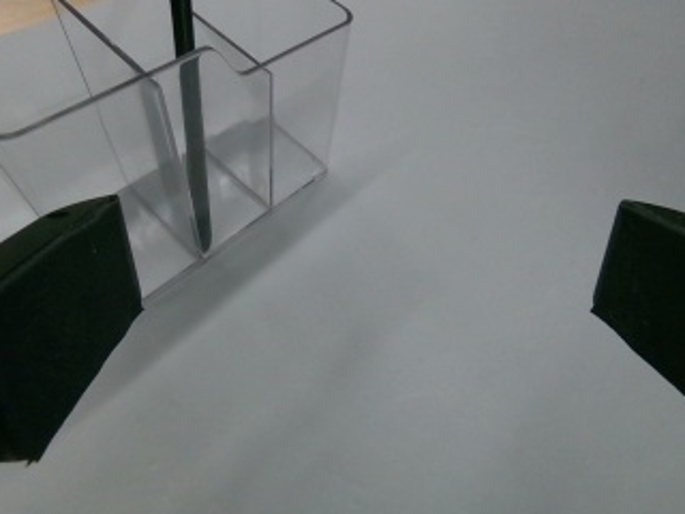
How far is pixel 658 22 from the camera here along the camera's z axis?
1.221ft

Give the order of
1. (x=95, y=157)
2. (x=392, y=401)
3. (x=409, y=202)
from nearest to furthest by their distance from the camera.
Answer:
1. (x=95, y=157)
2. (x=392, y=401)
3. (x=409, y=202)

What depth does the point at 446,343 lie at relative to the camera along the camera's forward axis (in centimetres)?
20.3

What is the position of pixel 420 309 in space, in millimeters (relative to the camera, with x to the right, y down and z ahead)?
(35, 24, 211)

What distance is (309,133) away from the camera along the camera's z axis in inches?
8.04

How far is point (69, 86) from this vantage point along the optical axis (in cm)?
16.9

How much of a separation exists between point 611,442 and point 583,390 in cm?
2.2

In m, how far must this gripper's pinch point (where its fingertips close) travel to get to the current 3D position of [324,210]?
0.13

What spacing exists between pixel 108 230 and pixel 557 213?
23.4 cm

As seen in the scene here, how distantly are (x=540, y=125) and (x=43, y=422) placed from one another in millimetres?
297

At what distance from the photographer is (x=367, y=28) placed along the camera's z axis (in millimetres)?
320

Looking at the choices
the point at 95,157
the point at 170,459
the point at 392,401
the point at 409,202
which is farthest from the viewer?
the point at 409,202

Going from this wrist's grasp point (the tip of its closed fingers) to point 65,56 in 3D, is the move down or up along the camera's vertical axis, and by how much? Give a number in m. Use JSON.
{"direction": "up", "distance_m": 0.065}

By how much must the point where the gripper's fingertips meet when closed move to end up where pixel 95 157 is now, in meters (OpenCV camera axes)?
(-0.072, -0.023, 0.018)

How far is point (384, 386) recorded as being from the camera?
18.9cm

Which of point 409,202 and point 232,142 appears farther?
point 409,202

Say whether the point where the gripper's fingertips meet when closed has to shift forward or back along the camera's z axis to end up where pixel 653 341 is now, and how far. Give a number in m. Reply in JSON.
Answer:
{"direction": "back", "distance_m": 0.030}

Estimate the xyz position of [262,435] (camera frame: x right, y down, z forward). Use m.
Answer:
(-0.030, 0.067, 0.174)

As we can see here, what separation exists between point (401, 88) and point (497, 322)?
0.16 metres

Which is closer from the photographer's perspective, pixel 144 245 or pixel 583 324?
pixel 144 245

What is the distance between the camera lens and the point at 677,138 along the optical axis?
0.30 m

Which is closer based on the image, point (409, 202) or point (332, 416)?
point (332, 416)

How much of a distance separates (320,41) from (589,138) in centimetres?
20.2

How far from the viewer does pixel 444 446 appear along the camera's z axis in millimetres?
180

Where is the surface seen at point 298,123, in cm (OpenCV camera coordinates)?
(-1.8, -5.5, 19.2)

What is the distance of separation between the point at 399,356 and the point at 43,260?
15.5 cm

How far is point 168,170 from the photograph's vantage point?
151 millimetres
